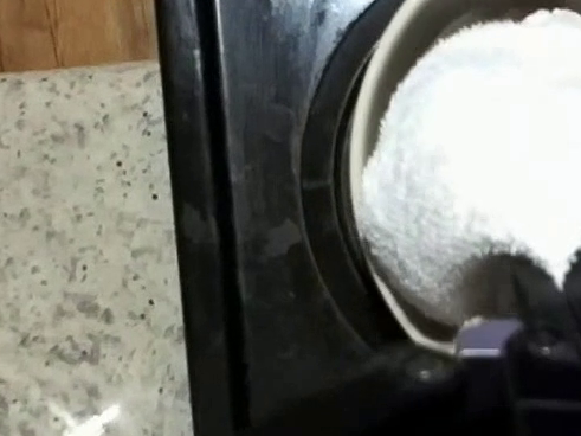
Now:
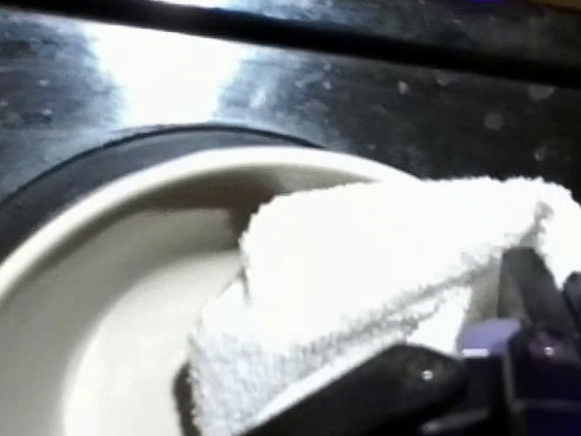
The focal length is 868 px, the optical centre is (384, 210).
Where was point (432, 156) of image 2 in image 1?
out of view
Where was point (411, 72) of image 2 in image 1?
out of view
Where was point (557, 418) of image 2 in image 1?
on the gripper
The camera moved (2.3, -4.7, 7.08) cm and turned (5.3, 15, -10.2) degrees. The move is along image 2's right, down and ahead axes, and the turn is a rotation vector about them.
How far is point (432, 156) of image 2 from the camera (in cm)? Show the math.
Same point in image 1: out of view, so can't triangulate
Estimated depth ≈ 29.9 cm
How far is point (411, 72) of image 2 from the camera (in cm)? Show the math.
Same point in image 1: out of view, so can't triangulate
Estimated depth ≈ 29.9 cm
